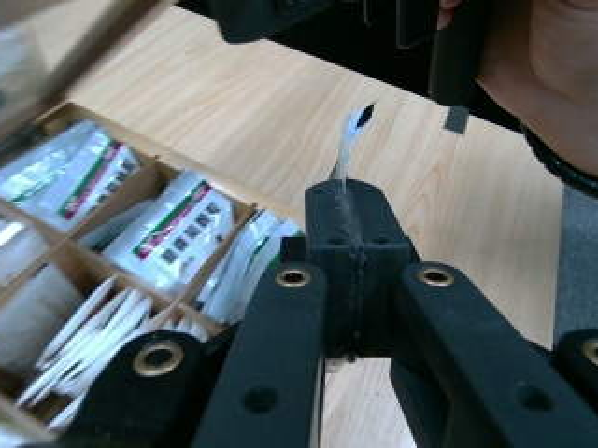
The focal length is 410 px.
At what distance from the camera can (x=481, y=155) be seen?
1.290 ft

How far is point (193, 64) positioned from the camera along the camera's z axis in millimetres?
434

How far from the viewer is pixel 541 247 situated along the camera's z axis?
33.2 cm

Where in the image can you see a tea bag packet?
(350, 142)

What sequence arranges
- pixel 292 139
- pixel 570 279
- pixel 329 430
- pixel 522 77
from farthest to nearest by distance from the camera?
pixel 570 279 > pixel 292 139 > pixel 329 430 > pixel 522 77

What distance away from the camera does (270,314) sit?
66 millimetres

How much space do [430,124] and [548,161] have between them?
198 mm

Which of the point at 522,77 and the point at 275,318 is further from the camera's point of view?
the point at 522,77

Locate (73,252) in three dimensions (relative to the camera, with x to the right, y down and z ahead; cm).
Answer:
(-11.6, 1.5, 21.3)

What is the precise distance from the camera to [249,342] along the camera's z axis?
60 mm

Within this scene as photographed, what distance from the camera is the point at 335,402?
24.4 centimetres

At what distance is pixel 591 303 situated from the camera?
106.5cm

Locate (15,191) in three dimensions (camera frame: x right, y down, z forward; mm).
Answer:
(-154, -18, 225)

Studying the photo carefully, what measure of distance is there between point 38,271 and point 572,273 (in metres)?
1.295

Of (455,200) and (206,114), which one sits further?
(206,114)

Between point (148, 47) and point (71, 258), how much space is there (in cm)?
31.4

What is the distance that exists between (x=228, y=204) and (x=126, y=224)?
0.060m

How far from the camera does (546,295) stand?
305 millimetres
